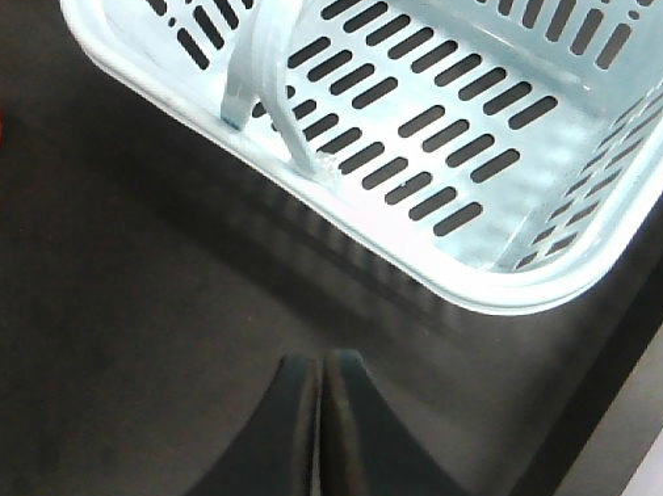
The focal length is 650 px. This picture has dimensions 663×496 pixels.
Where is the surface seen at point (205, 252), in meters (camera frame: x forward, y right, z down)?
(0.413, -0.080, 0.003)

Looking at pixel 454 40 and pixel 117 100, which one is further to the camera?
pixel 117 100

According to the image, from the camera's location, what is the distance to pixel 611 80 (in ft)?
1.218

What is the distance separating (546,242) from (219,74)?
23.1 cm

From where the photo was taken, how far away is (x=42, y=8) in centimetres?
47.1

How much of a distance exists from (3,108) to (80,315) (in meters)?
0.164

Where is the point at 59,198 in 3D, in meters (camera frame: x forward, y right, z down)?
(0.436, -0.183, -0.033)

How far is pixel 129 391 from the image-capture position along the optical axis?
15.87 inches

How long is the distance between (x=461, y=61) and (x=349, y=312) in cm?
17.4

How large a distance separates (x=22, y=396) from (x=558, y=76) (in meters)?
0.387

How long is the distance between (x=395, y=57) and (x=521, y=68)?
0.258ft

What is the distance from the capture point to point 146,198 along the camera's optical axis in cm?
42.6

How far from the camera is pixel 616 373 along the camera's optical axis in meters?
0.345

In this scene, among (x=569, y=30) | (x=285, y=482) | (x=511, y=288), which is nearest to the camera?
(x=285, y=482)

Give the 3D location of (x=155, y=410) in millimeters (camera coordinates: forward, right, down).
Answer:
(399, -107, 98)

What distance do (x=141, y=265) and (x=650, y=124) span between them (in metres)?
0.299

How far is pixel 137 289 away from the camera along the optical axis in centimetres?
41.5

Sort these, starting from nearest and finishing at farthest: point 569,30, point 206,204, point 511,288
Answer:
point 511,288 < point 569,30 < point 206,204

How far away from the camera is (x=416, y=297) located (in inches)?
15.34

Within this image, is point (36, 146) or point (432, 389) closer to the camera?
point (432, 389)

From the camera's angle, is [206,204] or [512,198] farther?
[206,204]

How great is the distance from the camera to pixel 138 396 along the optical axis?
0.402 m

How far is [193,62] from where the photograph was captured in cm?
39.7
